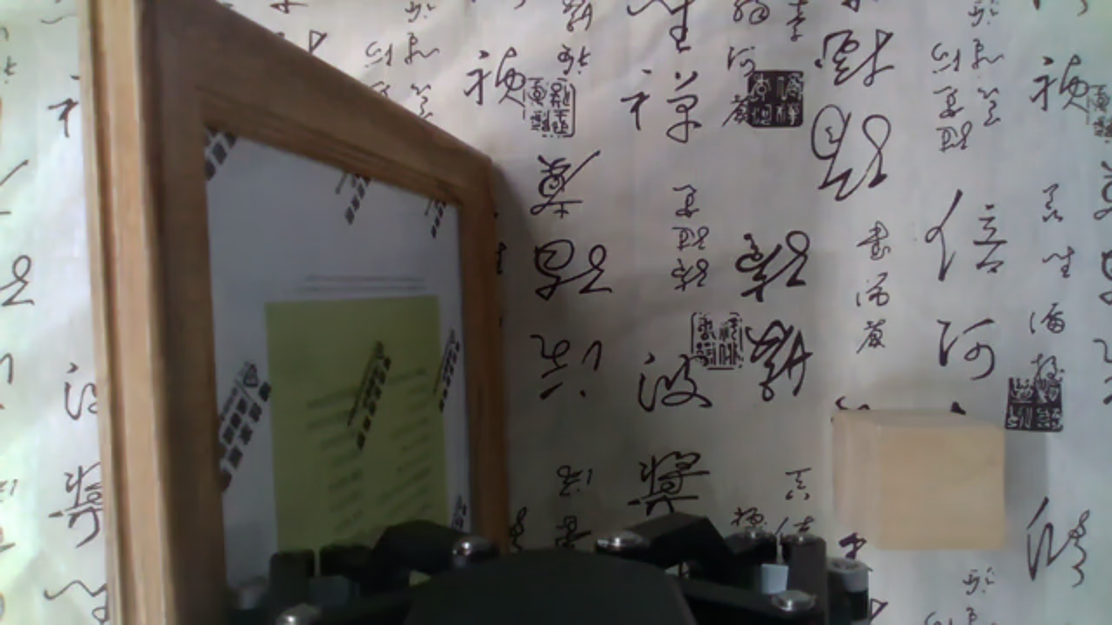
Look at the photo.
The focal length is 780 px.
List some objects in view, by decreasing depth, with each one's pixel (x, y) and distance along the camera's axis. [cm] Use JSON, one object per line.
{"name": "light wooden block", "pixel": [904, 480], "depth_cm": 36.5}
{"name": "wooden picture frame", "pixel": [155, 73], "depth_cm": 16.5}

